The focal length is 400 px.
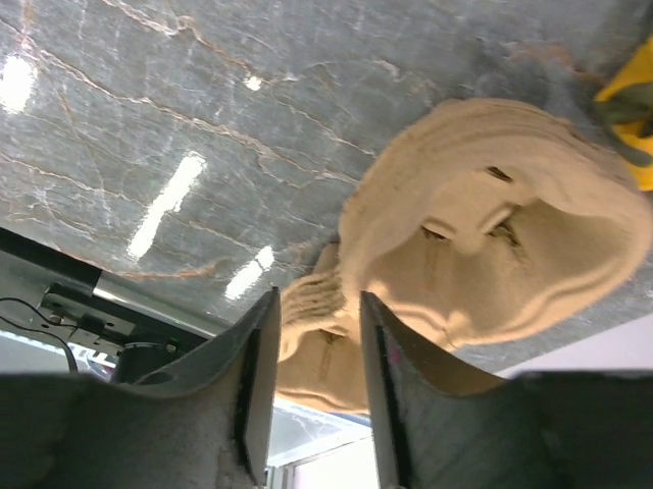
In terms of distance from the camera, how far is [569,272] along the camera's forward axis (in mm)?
160

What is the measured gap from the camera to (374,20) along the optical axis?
6.19 inches

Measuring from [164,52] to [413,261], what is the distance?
14.2cm

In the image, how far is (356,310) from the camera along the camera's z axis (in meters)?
0.18

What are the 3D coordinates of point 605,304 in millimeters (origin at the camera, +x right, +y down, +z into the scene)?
(206, 43, 290)

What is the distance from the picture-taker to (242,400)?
0.09 metres

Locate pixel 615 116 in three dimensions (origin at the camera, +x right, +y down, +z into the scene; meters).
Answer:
(0.121, -0.054, 0.164)

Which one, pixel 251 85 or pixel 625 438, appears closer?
pixel 625 438

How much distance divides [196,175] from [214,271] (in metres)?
0.08

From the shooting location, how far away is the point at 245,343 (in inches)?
3.78

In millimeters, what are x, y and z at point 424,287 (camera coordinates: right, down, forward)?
(45, 19, 181)

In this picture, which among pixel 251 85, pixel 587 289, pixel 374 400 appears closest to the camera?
pixel 374 400

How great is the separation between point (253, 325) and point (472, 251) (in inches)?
4.95

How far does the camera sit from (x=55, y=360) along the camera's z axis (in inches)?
15.02

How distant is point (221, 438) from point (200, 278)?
22.3 cm

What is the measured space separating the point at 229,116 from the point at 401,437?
160 millimetres

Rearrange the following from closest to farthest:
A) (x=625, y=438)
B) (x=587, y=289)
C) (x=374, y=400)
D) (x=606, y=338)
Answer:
(x=625, y=438) < (x=374, y=400) < (x=587, y=289) < (x=606, y=338)

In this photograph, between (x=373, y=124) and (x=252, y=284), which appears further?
(x=252, y=284)

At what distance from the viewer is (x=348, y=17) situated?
15.7 centimetres

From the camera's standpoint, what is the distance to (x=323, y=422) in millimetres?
475

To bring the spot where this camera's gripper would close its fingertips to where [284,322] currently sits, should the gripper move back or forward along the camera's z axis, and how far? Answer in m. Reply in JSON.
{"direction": "forward", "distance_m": 0.056}

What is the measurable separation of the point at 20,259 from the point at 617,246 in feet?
1.13

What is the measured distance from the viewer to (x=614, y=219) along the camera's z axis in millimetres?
137

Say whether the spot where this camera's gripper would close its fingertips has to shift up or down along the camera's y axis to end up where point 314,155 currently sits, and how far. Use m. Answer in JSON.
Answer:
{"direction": "up", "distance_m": 0.067}

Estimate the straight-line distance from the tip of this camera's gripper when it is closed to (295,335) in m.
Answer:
0.07

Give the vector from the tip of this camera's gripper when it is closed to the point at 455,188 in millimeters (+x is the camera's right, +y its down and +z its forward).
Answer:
(59, -45, 24)

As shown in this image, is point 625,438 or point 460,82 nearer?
point 625,438
